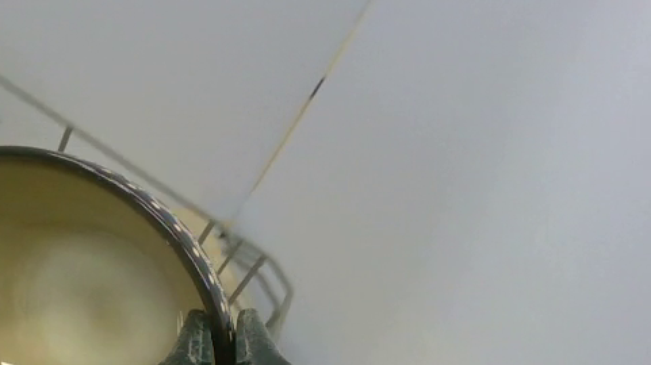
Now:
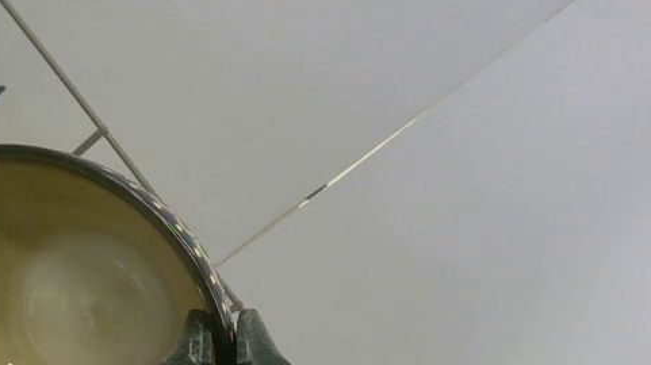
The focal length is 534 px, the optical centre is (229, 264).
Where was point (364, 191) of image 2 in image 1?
[346, 79]
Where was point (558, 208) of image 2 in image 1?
[504, 33]
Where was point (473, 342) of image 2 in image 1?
[452, 187]
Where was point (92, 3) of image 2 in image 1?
[44, 25]
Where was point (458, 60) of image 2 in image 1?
out of view
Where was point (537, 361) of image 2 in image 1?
[505, 186]
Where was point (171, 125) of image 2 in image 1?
[151, 90]
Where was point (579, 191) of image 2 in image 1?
[520, 8]
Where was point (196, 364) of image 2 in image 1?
on the gripper
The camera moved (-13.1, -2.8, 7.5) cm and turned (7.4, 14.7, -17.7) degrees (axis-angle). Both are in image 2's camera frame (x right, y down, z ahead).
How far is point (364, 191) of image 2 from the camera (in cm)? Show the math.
Match in image 1: (346, 79)
Lens distortion: small
Without the rotation = (346, 79) rotated by (-7.4, -14.7, 17.7) degrees = (245, 178)
Parallax in x = 245 − 364 = -119 px
Pixels from centre = 245 − 229 = 16 px
Depth = (focal length × move right − pixels from centre × move ahead) / parallax = (534 × (-13.1) − 16 × 7.5) / (-119) = (-6995.4 − 120) / (-119) = -7115.4 / (-119) = 59.8 cm
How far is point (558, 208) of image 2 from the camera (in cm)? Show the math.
Match in image 1: (504, 33)
Lens distortion: small
Without the rotation = (504, 33) rotated by (-7.4, -14.7, 17.7) degrees = (382, 190)
Parallax in x = 382 − 558 = -176 px
Pixels from centre = 382 − 229 = 153 px
Depth = (focal length × move right − pixels from centre × move ahead) / parallax = (534 × (-13.1) − 153 × 7.5) / (-176) = (-6995.4 − 1147.5) / (-176) = -8142.9 / (-176) = 46.3 cm
